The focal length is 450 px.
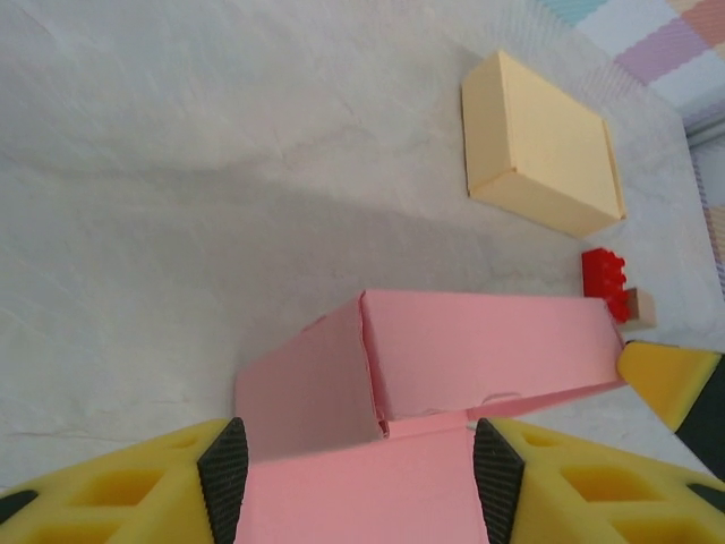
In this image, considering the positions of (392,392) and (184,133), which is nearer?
(392,392)

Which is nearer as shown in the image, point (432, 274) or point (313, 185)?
point (313, 185)

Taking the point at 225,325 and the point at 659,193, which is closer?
the point at 225,325

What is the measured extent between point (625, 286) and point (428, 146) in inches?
10.54

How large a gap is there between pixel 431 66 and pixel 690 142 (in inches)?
23.19

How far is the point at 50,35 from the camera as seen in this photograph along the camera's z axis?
0.198 m

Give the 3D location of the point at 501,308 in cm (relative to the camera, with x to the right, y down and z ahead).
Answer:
(5.4, 1.3, 16.7)

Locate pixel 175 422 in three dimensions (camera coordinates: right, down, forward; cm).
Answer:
(-7.7, 6.3, 18.8)

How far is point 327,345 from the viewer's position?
145mm

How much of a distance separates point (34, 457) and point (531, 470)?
175 mm

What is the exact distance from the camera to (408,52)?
33.8 cm

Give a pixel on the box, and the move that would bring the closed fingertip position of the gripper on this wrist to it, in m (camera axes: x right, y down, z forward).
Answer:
[476, 351], offset (0.039, -0.009, 0.056)

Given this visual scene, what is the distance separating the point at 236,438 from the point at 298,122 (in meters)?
0.216

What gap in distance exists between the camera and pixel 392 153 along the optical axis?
30.2cm

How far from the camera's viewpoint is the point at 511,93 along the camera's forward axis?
1.068 feet

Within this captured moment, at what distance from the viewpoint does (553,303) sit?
18.8cm

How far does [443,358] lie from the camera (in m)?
0.139

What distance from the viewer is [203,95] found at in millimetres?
233
